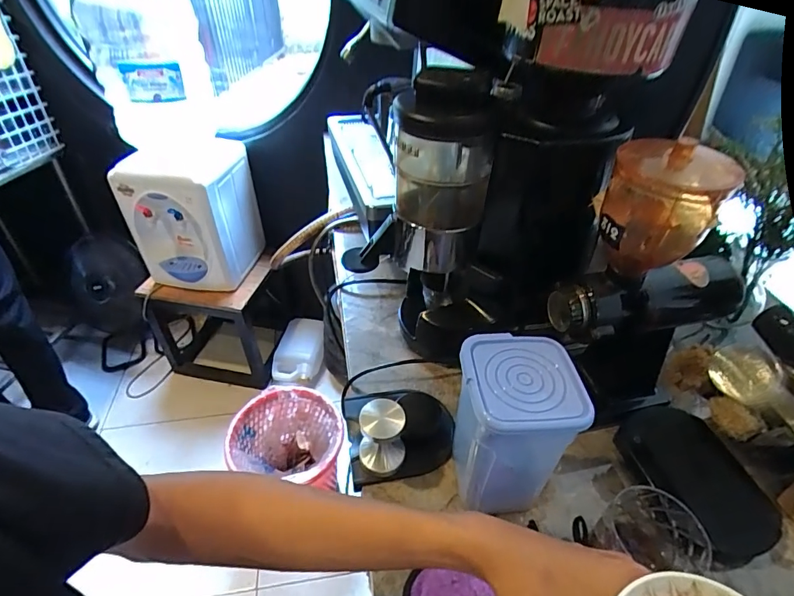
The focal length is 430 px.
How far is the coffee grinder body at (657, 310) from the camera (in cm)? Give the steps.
Opposite edges: (549, 322), (744, 293)
True span ≈ 23.1 cm
Span in pixels = √((744 - 549)² + (322 - 293)²) = 197 px
Distance from the camera = focal length × true span / span in pixels = 430 × 23.1 / 197 = 50.4 cm
